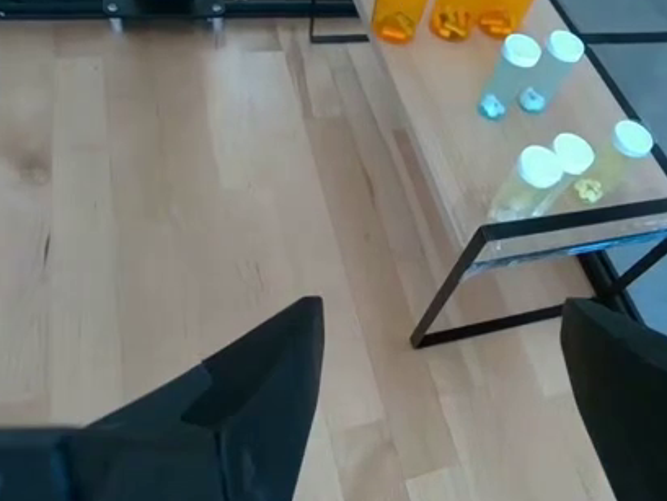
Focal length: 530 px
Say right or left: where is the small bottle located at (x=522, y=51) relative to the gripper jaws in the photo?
right

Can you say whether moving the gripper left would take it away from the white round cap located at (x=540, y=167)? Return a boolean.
True

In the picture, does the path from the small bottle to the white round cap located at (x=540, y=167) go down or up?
down

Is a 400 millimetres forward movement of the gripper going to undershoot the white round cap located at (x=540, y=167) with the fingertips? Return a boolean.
False

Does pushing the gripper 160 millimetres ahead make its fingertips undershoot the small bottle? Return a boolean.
True

